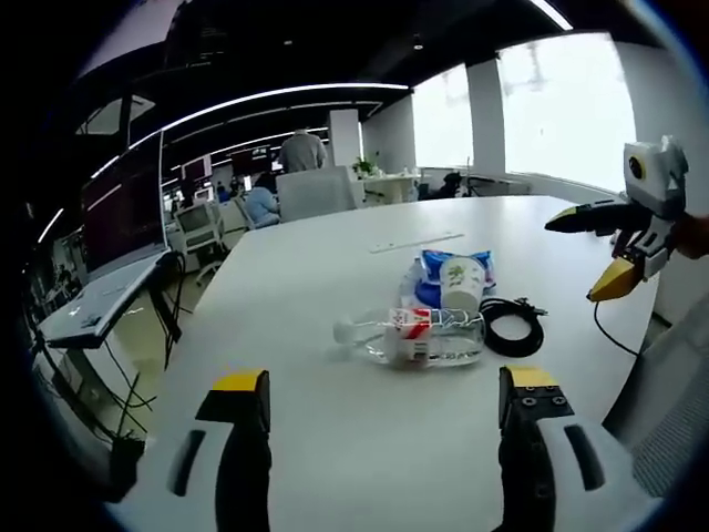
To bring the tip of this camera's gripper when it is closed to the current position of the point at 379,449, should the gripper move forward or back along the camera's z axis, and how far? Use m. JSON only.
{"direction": "forward", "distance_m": 0.043}

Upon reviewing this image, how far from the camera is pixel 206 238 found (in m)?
2.10

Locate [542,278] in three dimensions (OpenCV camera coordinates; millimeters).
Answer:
(343, 11, 400)

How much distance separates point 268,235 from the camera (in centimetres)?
87.5

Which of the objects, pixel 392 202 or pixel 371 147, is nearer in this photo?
pixel 392 202

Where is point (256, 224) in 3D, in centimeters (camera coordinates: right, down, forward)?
(-123.4, -50.0, 214.4)

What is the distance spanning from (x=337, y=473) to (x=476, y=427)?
135 mm

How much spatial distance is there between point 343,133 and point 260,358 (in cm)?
582.1

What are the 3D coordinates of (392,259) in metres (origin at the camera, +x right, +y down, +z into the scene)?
(0.037, -0.031, 0.540)

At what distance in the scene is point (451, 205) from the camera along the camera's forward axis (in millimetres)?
1092

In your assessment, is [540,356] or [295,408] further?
[540,356]

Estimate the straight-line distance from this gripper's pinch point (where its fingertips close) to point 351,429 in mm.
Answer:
120

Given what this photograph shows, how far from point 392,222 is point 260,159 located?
289.1 cm

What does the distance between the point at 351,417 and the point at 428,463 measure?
3.50 inches

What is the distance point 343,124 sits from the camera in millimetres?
4824

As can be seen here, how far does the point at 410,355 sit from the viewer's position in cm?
24.9

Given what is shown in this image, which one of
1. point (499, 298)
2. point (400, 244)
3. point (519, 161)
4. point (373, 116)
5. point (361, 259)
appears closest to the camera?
point (499, 298)

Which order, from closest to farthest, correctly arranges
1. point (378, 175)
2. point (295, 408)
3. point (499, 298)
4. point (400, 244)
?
point (295, 408), point (499, 298), point (400, 244), point (378, 175)

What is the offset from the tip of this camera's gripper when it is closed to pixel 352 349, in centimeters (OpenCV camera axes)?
(-2.8, 4.8, 16.7)

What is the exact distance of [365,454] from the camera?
163 millimetres

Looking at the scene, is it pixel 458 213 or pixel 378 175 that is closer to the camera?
pixel 458 213

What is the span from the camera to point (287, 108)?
12.571ft

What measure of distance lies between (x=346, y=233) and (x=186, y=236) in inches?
91.65

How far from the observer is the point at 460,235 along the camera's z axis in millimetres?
662

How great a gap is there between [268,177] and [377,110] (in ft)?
13.94

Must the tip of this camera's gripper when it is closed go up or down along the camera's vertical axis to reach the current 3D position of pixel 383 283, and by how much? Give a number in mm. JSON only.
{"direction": "up", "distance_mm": 32}

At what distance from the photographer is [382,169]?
5.57 meters
